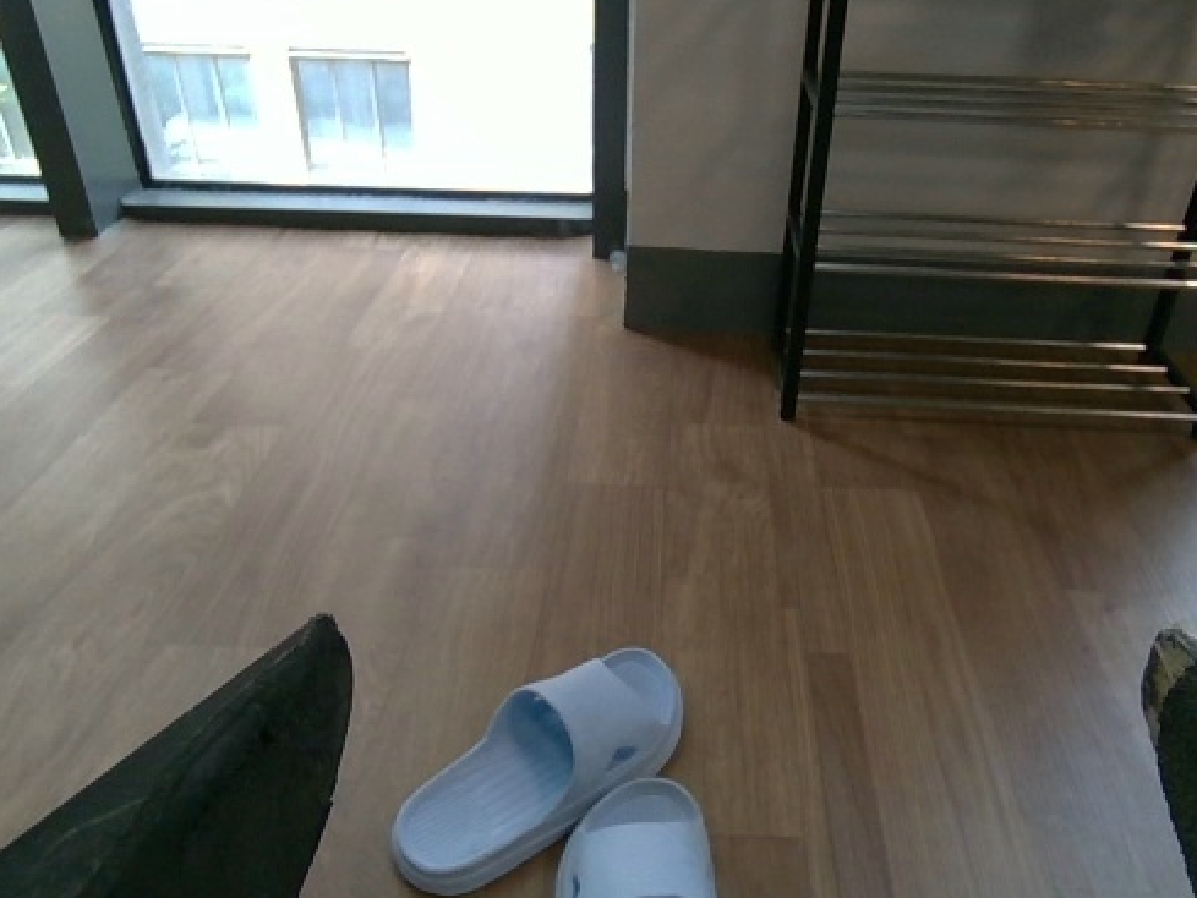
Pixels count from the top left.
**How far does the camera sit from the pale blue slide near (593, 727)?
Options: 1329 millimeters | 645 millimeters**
645 millimeters

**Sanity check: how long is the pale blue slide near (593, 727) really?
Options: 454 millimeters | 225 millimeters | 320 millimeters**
225 millimeters

